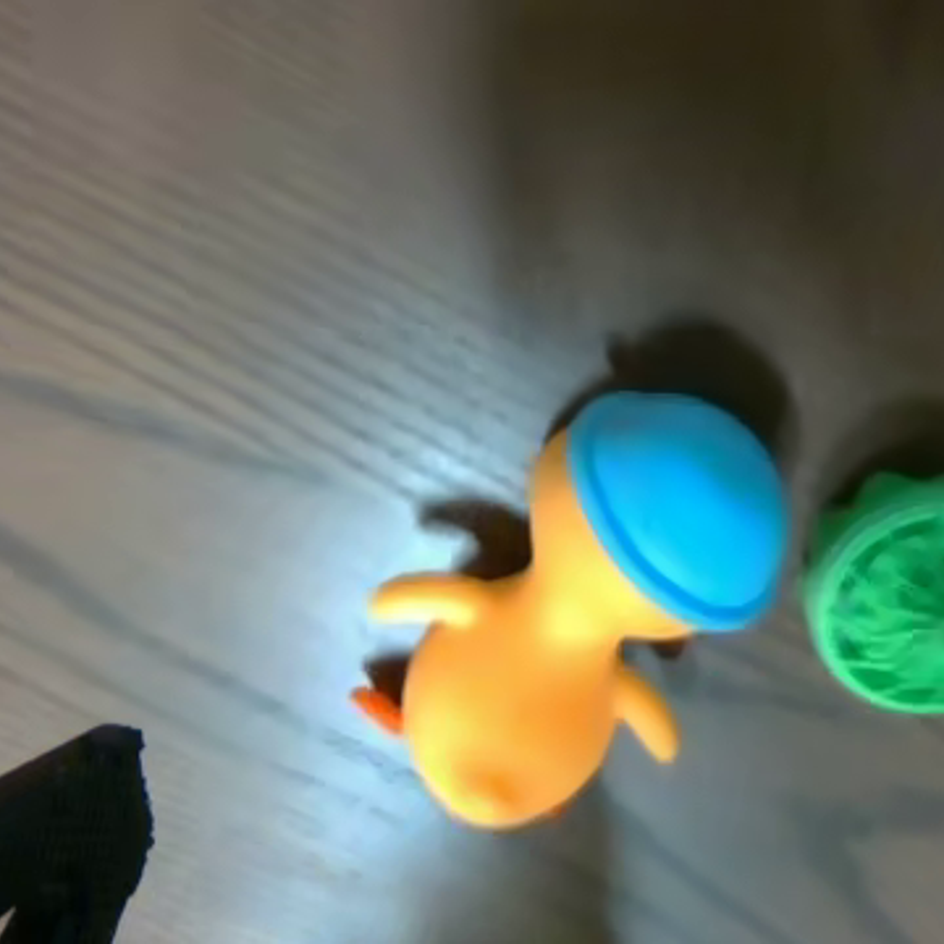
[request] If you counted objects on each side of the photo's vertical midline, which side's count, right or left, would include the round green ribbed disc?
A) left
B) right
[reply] B)
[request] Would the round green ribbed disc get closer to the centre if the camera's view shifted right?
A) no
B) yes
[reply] B)
